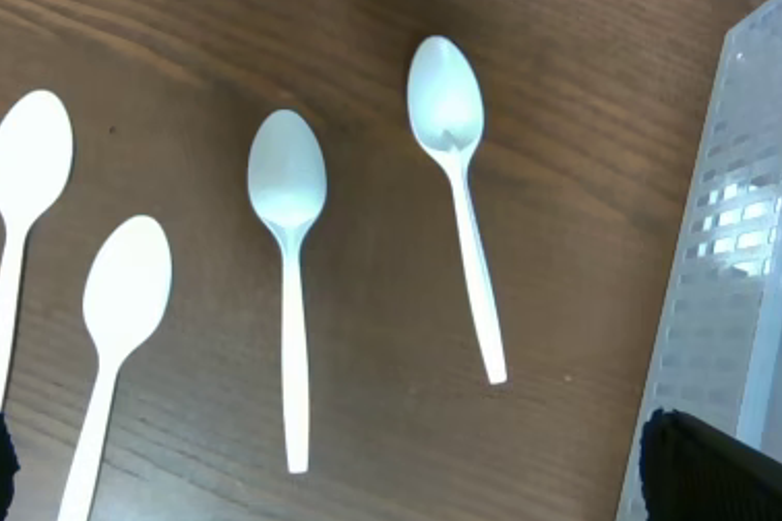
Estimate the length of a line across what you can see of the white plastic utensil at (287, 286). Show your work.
True size ≈ 16.1 cm
Opposite edges: (287, 110), (287, 453)
Size in pixels = 453 - 110 = 343 px
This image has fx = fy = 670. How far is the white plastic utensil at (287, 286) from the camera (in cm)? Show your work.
Depth = focal length · true size / size in pixels = 670 · 16.1 / 343 = 31.4 cm
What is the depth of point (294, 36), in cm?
33.9
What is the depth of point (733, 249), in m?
0.288
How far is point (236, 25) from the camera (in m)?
0.337
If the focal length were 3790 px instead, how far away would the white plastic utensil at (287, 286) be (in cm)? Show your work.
Depth = focal length · true size / size in pixels = 3790 · 16.1 / 343 = 177.9 cm
